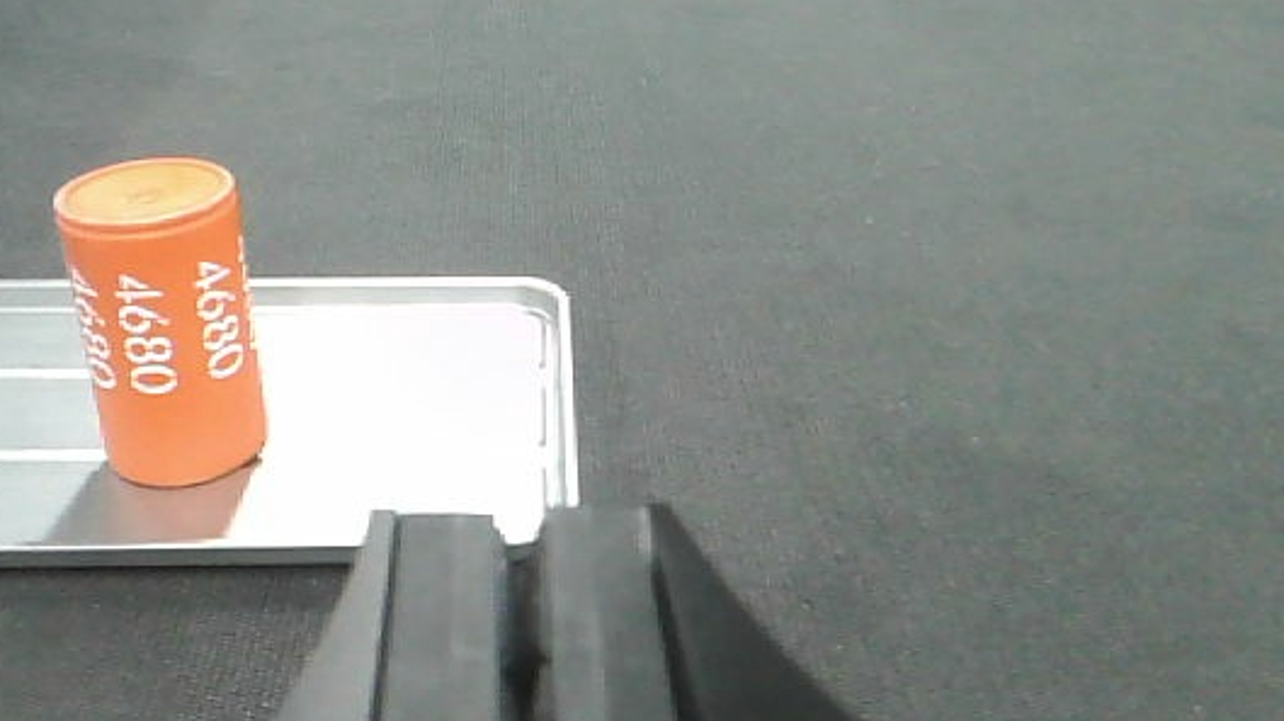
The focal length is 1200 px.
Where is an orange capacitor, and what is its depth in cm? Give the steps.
Position in the image: (149, 226)
Endpoints: (137, 162), (205, 478)
Size in the image = sqrt((205 - 137)^2 + (478 - 162)^2) = 323 px
True size: about 8.9 cm
Depth = focal length * true size / size in the image = 1200 * 8.9 / 323 = 33.1 cm
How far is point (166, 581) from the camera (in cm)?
30.2
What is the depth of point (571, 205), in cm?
50.5
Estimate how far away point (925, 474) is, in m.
0.341
